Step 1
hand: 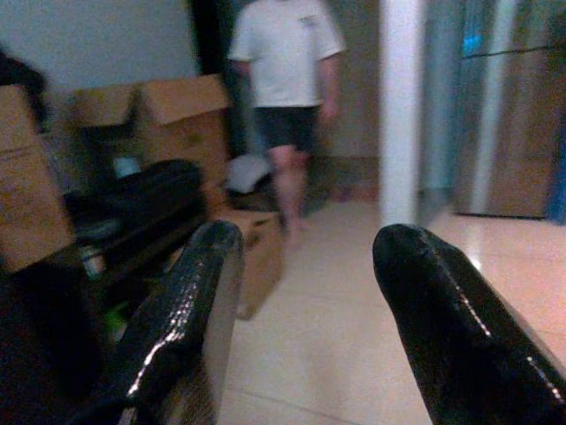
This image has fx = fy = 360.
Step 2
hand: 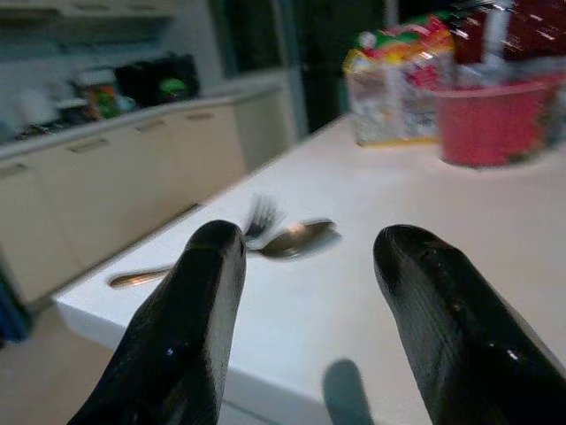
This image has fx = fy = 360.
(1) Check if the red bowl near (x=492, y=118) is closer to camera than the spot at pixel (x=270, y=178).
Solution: Yes
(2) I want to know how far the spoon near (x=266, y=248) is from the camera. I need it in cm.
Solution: 29.4
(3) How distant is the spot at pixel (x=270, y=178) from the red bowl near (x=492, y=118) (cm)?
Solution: 26.0
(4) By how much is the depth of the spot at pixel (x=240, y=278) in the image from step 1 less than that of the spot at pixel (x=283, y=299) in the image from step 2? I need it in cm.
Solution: 13.5
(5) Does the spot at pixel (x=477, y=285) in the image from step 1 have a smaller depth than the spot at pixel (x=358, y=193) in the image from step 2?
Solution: Yes
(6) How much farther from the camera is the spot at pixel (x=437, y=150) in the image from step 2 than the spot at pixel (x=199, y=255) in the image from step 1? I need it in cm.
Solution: 38.6
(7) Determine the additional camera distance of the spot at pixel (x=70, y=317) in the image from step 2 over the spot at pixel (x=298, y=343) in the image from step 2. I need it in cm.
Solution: 8.2
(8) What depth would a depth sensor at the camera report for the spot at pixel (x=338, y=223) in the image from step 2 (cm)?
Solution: 32.1
